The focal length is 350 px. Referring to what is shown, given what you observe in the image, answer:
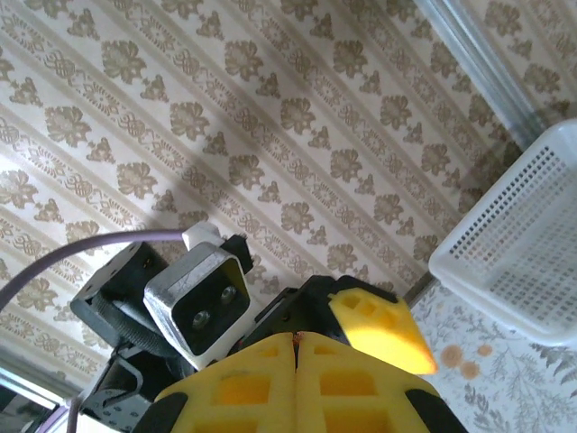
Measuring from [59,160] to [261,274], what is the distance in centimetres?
41.3

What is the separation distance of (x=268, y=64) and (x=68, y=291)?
55.3cm

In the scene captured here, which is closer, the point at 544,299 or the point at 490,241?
the point at 544,299

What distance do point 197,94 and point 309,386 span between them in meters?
0.61

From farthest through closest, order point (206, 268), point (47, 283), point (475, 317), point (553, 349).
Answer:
point (47, 283) > point (475, 317) > point (553, 349) > point (206, 268)

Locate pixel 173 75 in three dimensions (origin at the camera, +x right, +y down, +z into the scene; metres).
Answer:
(-0.199, -0.238, 0.592)

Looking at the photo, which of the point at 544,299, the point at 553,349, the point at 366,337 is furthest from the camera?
the point at 544,299

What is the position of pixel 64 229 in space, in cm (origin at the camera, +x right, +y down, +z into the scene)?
(-40.2, 2.4, 61.9)

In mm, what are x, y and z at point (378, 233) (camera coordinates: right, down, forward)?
(184, 36, 743)

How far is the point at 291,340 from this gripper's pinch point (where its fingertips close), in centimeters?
1.0

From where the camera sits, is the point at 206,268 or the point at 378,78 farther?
the point at 378,78

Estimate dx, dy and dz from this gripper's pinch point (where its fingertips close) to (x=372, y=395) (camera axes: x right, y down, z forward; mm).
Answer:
(14, -2, -27)

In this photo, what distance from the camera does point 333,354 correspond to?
0.255 feet

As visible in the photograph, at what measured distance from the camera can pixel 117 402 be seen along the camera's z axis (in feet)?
0.85

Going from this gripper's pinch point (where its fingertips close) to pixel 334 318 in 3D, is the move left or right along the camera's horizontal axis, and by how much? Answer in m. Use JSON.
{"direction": "right", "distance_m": 0.024}

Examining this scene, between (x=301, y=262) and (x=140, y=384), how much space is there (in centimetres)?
48.8

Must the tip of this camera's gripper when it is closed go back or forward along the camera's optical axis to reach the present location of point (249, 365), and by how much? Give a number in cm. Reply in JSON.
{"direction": "back", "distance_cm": 1.9}

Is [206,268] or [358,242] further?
[358,242]

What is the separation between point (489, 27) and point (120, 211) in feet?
2.41

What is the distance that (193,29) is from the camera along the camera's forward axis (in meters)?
0.58

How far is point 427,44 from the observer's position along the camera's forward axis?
0.66m

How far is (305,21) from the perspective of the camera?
611mm

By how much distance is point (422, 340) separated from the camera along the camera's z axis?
174 mm

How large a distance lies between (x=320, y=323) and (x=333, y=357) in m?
0.15

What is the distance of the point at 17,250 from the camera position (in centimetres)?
61.1

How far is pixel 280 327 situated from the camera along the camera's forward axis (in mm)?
201

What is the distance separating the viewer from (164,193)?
2.094 feet
